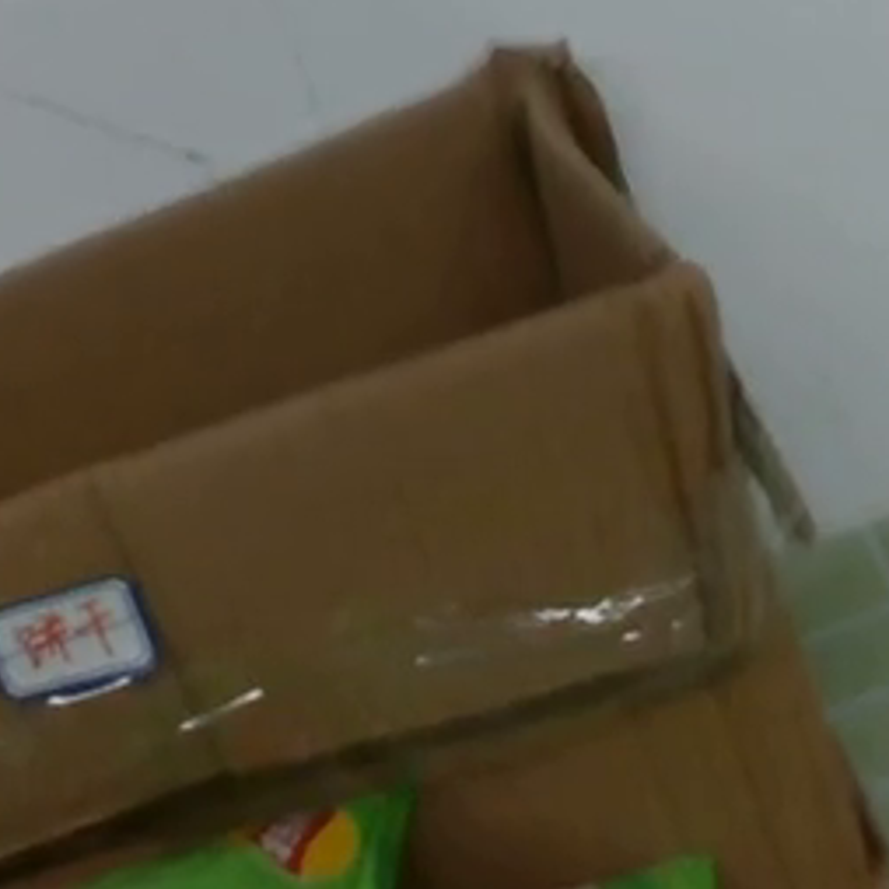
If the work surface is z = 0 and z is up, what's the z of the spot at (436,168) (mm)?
~166 millimetres
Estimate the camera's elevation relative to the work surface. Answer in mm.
~361 millimetres
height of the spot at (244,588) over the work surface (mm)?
~152 millimetres
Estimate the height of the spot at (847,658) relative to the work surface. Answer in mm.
~0 millimetres
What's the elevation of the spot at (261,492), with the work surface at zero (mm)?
~172 millimetres
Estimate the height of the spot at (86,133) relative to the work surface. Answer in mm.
~205 millimetres
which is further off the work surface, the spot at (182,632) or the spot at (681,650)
the spot at (182,632)
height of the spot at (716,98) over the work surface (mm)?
~148 millimetres
